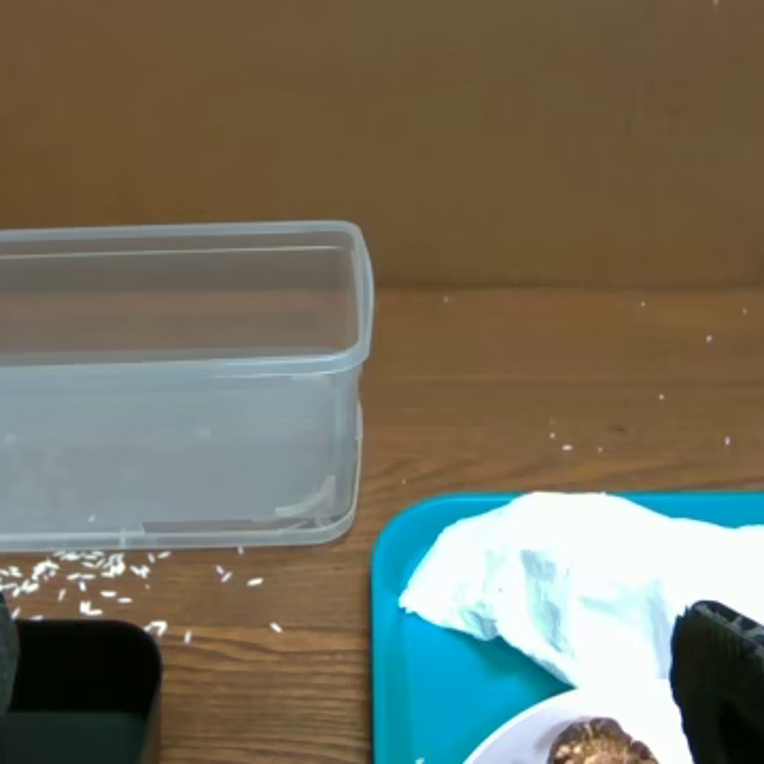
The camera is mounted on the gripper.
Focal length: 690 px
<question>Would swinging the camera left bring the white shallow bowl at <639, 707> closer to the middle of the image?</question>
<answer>no</answer>
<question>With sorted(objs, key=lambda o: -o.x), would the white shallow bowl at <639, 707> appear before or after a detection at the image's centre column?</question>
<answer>before</answer>
